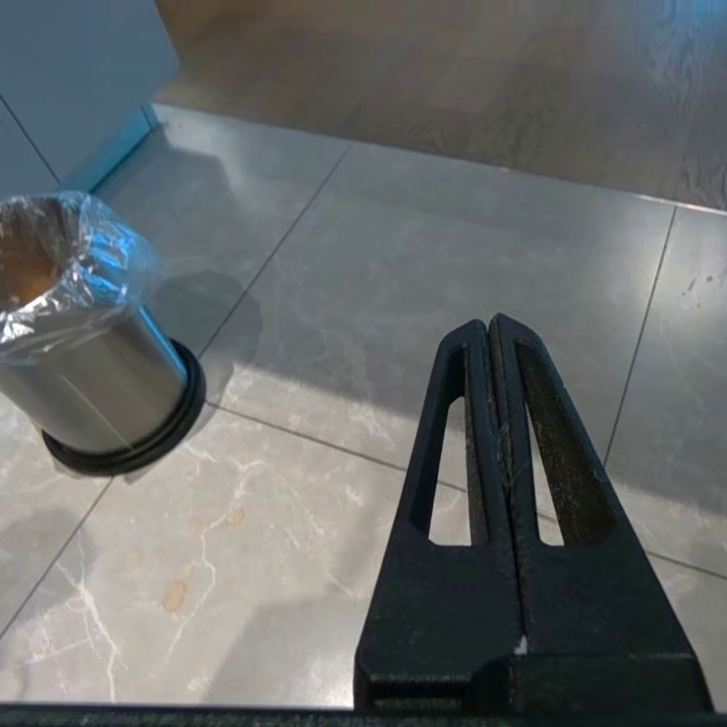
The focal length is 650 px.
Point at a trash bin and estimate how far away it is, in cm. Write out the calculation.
Location: (1, 294)
Edges: (10, 399), (135, 233)
Size in the image = √((135 − 10)² + (399 − 233)²) = 208 px
Real size ≈ 22.9 cm
Distance from the camera = focal length × real size ÷ size in the image = 650 × 22.9 ÷ 208 = 71.6 cm
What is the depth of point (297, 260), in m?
1.044
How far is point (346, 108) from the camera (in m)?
1.268
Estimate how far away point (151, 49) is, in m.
1.146
